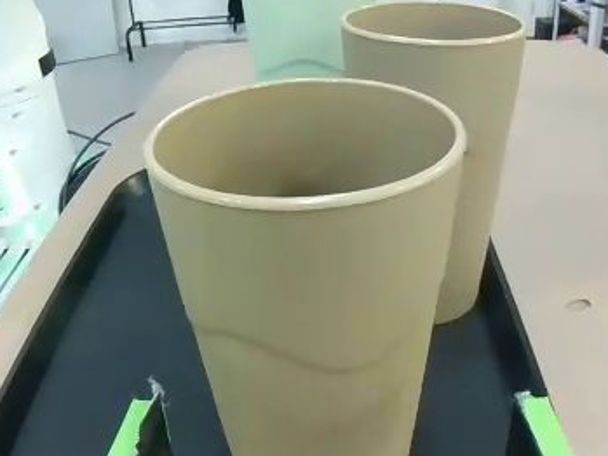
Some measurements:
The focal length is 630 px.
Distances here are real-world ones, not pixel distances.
measured distance pixel <467, 301> to pixel <513, 213>: 0.13 m
closer one (pixel <467, 301>, pixel <582, 256>): pixel <467, 301>
pixel <603, 248> depth: 0.39 m
distance between pixel <603, 248> and pixel <582, 256>: 0.02 m
greater camera distance (pixel <82, 108>, pixel <513, 213>): pixel <82, 108>
pixel <70, 253> camera range: 0.41 m
